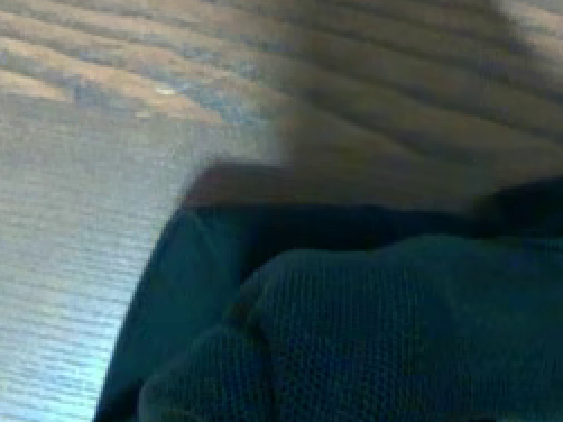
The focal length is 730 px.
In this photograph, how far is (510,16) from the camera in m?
0.279

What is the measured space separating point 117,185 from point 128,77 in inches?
1.66

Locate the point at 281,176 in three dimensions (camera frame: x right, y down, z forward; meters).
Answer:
(0.000, -0.014, 0.283)

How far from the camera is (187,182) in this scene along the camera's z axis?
28.3 centimetres

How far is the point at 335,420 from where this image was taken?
8.5cm

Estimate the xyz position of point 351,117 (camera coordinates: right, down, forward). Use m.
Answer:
(0.027, -0.036, 0.282)

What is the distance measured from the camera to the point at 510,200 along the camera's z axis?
0.281 metres

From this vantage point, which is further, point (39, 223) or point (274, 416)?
point (39, 223)

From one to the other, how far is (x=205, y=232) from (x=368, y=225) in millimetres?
63

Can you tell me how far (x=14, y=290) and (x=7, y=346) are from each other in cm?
2.2

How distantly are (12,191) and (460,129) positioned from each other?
176mm

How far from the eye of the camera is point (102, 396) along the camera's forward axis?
0.918 feet

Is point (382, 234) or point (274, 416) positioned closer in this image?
point (274, 416)

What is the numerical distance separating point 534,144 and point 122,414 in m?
0.188

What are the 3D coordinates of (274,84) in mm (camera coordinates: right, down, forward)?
(-2, -49, 282)

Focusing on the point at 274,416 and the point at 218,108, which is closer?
the point at 274,416

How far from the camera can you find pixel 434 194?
0.282 metres

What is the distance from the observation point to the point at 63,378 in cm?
28.6

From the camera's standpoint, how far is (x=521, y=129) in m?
0.281

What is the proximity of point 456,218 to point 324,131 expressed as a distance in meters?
0.061

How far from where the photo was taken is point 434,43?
280 millimetres
